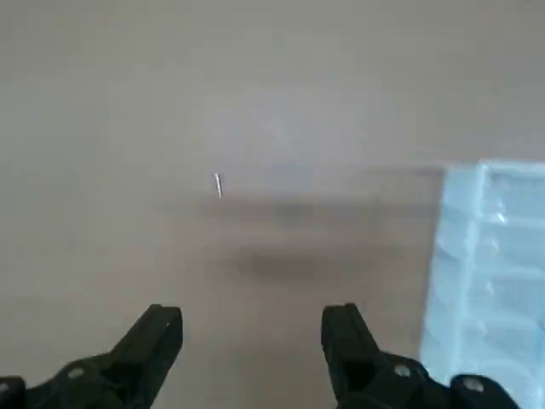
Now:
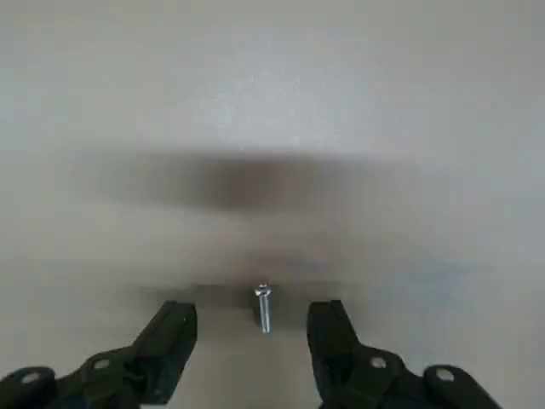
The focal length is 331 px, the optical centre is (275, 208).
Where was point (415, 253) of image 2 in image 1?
[280, 156]
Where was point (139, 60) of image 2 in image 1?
[164, 85]
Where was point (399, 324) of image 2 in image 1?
[277, 188]
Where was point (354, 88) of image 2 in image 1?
[247, 90]
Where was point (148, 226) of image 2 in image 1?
[170, 150]
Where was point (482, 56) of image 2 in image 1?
[296, 74]
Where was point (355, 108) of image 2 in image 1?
[248, 98]
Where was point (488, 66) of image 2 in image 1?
[299, 77]
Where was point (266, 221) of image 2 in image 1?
[217, 145]
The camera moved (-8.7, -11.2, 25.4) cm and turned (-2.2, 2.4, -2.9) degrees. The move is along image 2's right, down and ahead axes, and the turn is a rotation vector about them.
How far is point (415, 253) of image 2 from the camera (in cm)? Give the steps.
In image 1: (280, 156)
Lens distortion: small
With the camera's turn undone = (280, 156) rotated by (2.2, -2.4, 2.9) degrees = (269, 143)
Shift in x = 269 - 415 = -146 px
Pixels from centre = 269 - 275 = -6 px
Depth = (focal length * move right - pixels from centre * move ahead) / shift = (331 * (-8.7) - (-6) * 25.4) / (-146) = (-2879.7 - (-152.4)) / (-146) = -2727.3 / (-146) = 18.7 cm
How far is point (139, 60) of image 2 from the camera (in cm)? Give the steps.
In image 1: (164, 85)
Lens distortion: small
With the camera's turn undone = (164, 85) rotated by (2.2, -2.4, 2.9) degrees = (153, 62)
Shift in x = 153 - 139 = 14 px
Pixels from centre = 153 - 275 = -122 px
Depth = (focal length * move right - pixels from centre * move ahead) / shift = (331 * (-8.7) - (-122) * 25.4) / 14 = (-2879.7 - (-3098.8)) / 14 = 219.1 / 14 = 15.7 cm
